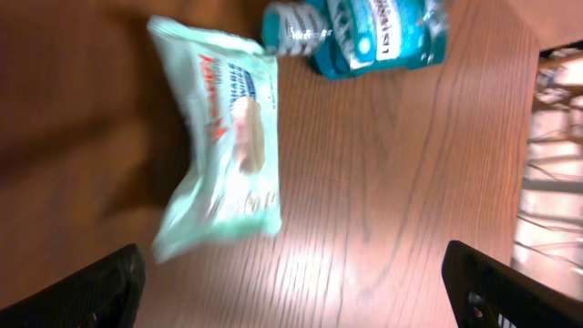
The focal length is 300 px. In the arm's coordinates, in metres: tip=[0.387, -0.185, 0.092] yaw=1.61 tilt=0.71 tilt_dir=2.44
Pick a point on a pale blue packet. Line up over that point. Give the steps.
Pale blue packet: at (219, 66)
Going straight down, the gripper lands at: (225, 238)
Offset right in the image ≈ -0.007 m
Offset up in the image ≈ 0.086 m
Image right, in the arm's axes = (cos(yaw), sin(yaw)) = (cos(1.61), sin(1.61)) = (-0.039, 0.999)
Image up, in the arm's axes = (-sin(yaw), cos(yaw)) = (-0.999, -0.039)
Move = offset right × image right + offset up × image up = -0.007 × (-0.039, 0.999) + 0.086 × (-0.999, -0.039) = (-0.086, -0.010) m
New position = tip + move = (0.387, -0.185) + (-0.086, -0.010) = (0.301, -0.195) m
Distance to move = √((-0.086)² + (-0.010)²) = 0.087 m
Lined up before the move (within 0.02 m)? 0.087 ≥ 0.02, so no
